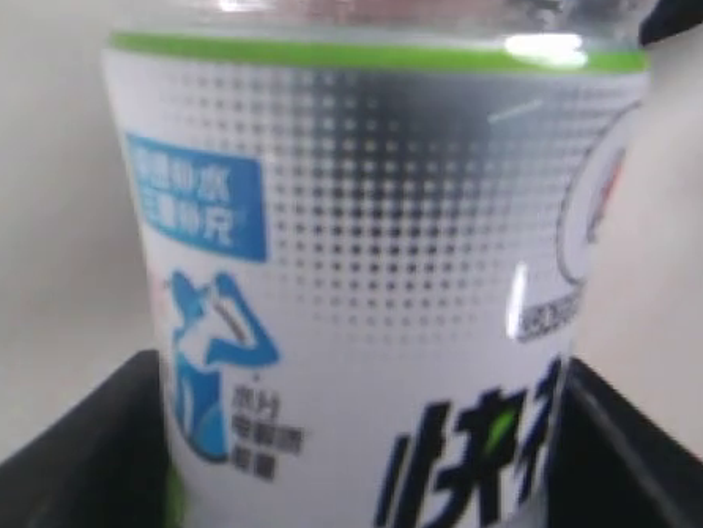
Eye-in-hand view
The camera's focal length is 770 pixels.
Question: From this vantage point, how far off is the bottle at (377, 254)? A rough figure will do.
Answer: 8 cm

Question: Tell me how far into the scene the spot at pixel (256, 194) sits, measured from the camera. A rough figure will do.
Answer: 8 cm

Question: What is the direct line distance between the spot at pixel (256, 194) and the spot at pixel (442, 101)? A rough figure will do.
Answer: 2 cm

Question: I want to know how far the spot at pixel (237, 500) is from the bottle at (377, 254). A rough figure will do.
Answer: 4 cm

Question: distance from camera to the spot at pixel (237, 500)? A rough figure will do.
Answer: 9 cm

